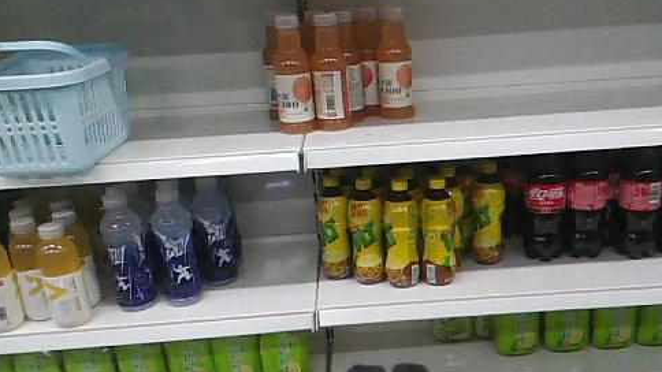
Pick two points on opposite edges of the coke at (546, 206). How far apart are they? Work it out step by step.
True span ≈ 6.2 cm
Edge pixels: (525, 205), (563, 208)
Span in pixels = √((563 - 525)² + (208 - 205)²) = 38 px
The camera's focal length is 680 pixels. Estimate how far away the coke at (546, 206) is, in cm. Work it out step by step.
Distance from the camera = focal length × true span / span in pixels = 680 × 6.2 / 38 = 110.9 cm
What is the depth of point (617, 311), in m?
1.248
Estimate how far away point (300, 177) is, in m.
1.288
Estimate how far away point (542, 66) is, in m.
1.229
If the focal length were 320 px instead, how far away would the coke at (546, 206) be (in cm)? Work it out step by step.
Distance from the camera = focal length × true span / span in pixels = 320 × 6.2 / 38 = 52.2 cm
